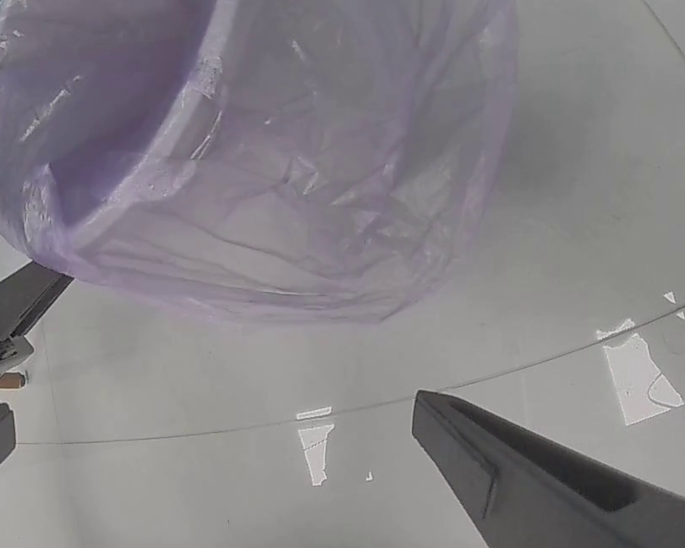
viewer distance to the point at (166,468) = 44.3 cm
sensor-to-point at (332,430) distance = 35.4 cm
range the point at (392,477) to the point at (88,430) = 41.9 cm
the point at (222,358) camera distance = 40.7 cm
